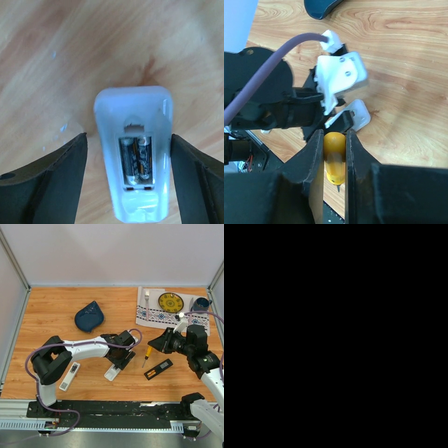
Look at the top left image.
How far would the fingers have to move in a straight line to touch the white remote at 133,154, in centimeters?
1.6 cm, roughly.
